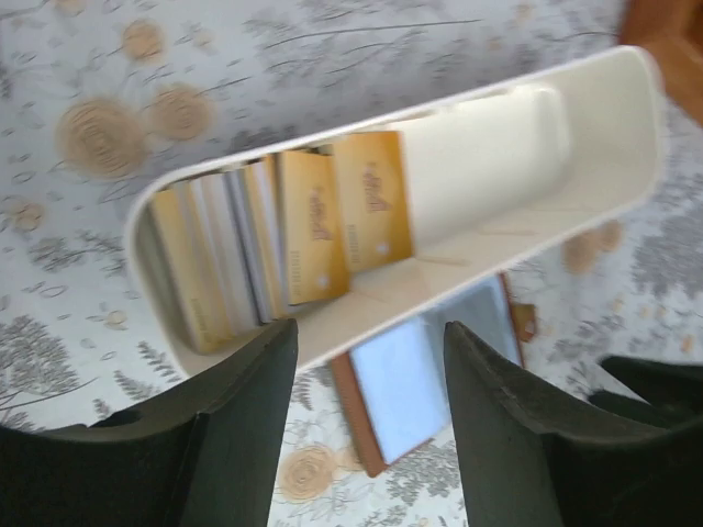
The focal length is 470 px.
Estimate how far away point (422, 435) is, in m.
0.345
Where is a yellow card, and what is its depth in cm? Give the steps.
Position in the image: (367, 153)
Opposite edges: (365, 133), (380, 265)
Apparent span = √((380 − 365)² + (265 − 133)²) = 133 px
Real span ≈ 8.4 cm
Depth = focal length × real span ÷ apparent span = 470 × 8.4 ÷ 133 = 29.7 cm
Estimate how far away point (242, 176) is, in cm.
24.4
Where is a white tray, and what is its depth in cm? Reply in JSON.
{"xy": [532, 150], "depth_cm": 36.9}
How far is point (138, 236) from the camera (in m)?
0.231
